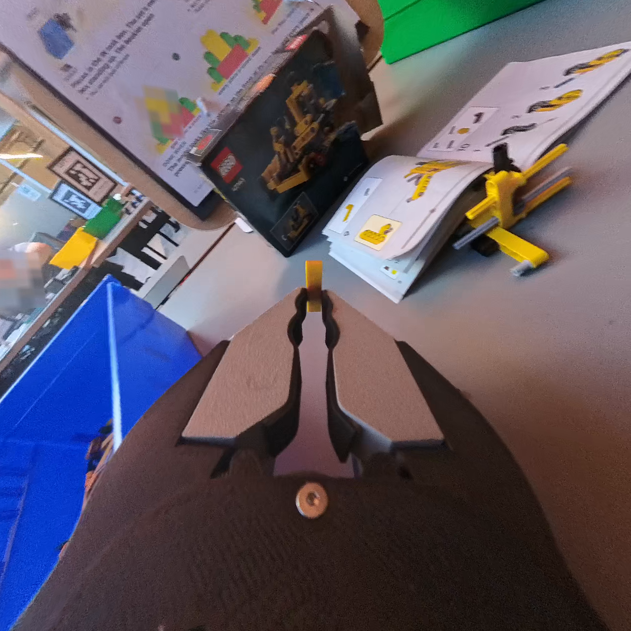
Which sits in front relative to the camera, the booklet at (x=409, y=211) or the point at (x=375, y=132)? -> The booklet at (x=409, y=211)
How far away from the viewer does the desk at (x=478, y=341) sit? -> 14.3 centimeters
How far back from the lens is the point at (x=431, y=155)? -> 23.3 centimeters
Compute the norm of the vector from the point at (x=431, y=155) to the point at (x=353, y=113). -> 11.4 centimeters
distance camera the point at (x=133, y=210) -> 152.1 centimeters
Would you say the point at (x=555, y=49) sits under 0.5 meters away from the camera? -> Yes
